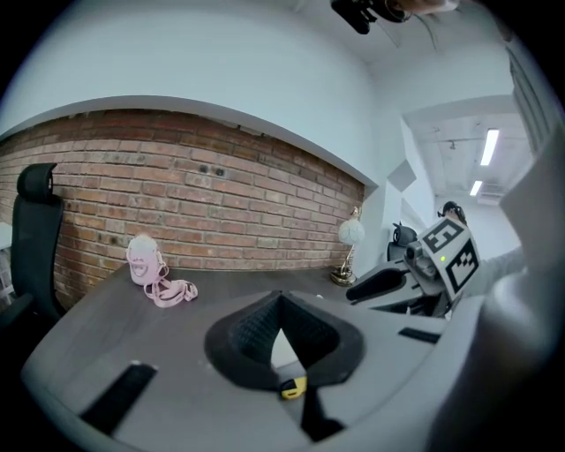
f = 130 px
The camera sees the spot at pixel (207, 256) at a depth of 21.3in.
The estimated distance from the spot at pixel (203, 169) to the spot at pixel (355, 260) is 47.6in.
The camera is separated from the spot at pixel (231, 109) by 15.5in.
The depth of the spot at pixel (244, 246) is 24.2in.
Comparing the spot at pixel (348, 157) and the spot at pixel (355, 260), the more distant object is the spot at pixel (355, 260).
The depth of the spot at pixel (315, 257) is 32.8in.
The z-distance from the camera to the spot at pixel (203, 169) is 19.5in.
